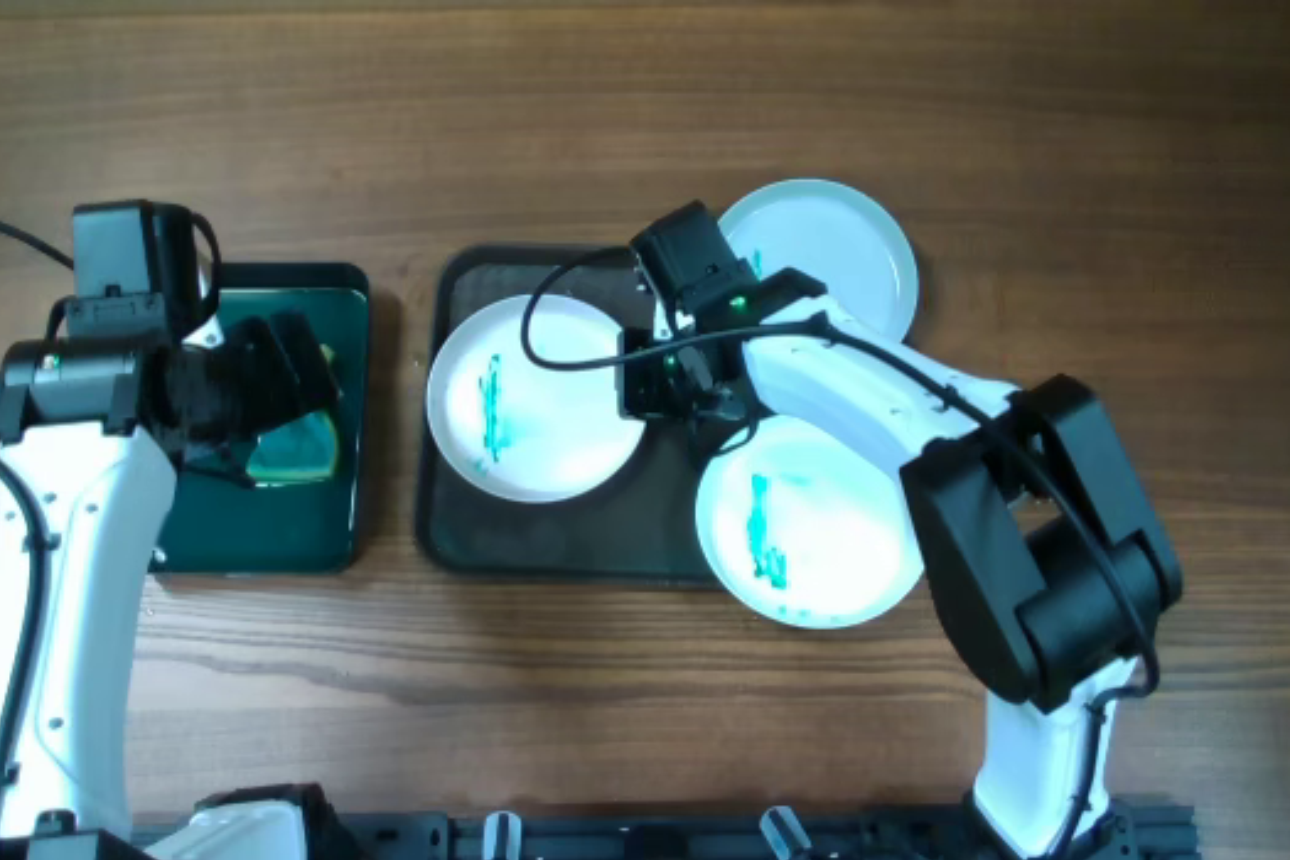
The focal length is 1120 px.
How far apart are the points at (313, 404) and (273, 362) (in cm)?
3.8
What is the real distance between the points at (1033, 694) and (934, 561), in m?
0.07
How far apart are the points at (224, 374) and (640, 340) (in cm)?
31.6
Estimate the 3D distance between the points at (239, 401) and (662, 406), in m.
0.31
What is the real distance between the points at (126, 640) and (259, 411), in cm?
24.0
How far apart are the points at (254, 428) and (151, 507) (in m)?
0.19
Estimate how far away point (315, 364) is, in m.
0.71
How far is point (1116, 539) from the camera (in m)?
0.50
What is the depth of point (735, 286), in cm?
73.3
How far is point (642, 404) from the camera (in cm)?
83.4
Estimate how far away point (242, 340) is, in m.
0.69
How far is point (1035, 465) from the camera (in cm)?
53.1
